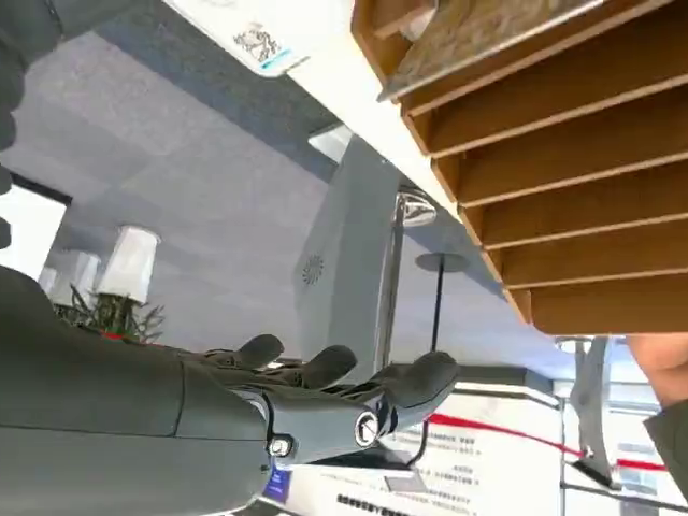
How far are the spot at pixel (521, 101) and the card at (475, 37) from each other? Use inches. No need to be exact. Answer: 3
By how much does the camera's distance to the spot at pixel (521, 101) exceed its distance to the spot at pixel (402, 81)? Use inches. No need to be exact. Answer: 2
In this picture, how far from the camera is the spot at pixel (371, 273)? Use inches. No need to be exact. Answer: 56
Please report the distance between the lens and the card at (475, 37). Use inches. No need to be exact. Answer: 4
